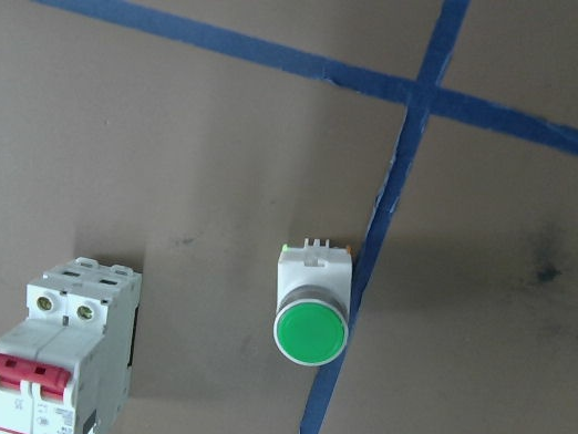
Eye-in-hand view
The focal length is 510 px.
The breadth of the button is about 26 millimeters.
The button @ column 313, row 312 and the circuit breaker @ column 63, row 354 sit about 99 millimeters from each other.
